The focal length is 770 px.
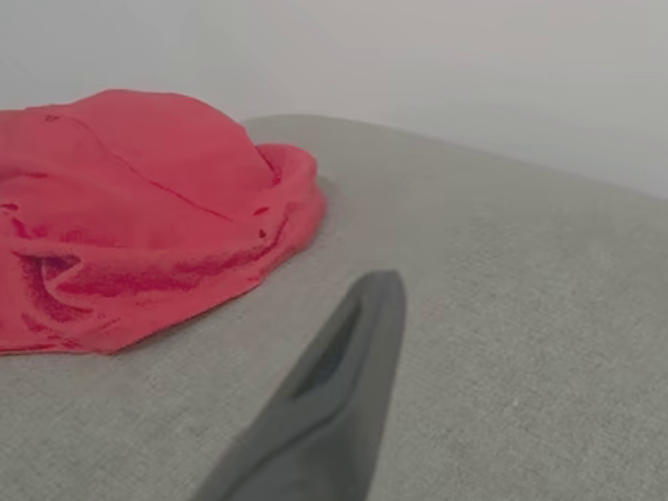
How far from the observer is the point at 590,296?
369 millimetres

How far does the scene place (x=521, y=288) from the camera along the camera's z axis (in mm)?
386

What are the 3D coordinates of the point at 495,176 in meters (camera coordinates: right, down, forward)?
(0.102, -0.047, 0.495)

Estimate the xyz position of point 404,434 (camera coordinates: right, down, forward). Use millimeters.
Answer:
(29, 74, 327)

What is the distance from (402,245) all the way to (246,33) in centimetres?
56.3

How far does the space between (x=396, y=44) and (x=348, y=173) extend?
25.8 cm

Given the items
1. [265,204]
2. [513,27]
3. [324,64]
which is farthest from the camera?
[324,64]

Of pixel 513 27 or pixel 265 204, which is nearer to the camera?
pixel 265 204

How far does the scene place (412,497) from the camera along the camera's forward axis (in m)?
0.30

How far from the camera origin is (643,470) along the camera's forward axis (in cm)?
27.9

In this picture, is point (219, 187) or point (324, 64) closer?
point (219, 187)

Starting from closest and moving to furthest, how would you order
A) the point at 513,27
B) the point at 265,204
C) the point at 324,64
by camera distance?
the point at 265,204
the point at 513,27
the point at 324,64

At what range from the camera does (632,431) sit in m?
0.29

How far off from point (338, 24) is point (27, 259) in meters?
0.44

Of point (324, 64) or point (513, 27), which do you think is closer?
point (513, 27)

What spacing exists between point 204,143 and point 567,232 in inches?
9.30

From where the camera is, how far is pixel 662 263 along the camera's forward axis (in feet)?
1.24

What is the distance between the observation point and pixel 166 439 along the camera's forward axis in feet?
1.19

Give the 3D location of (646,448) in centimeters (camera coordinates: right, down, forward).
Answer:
(11.7, 7.7, 28.6)

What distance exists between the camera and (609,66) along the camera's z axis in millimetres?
564

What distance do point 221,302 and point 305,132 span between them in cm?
22.9

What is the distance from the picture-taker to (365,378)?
9.3cm

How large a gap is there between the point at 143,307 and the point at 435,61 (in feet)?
1.31
